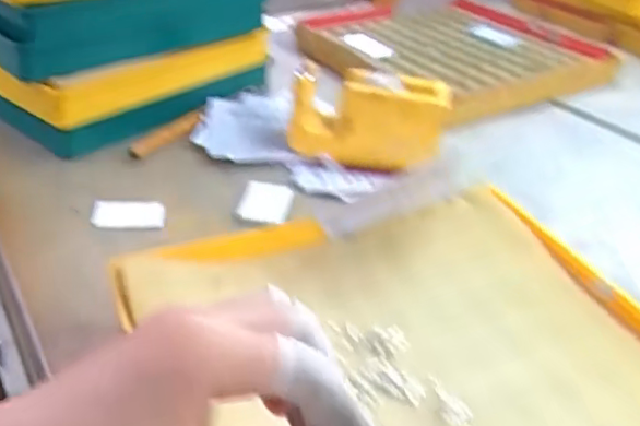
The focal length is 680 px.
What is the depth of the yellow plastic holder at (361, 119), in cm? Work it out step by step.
Edge pixels: (292, 108), (442, 130)
Physical size ≈ 13.3 cm
Size in pixels = √((442 - 292)² + (130 - 108)²) = 152 px
Depth = focal length · physical size / size in pixels = 680 · 13.3 / 152 = 59.5 cm
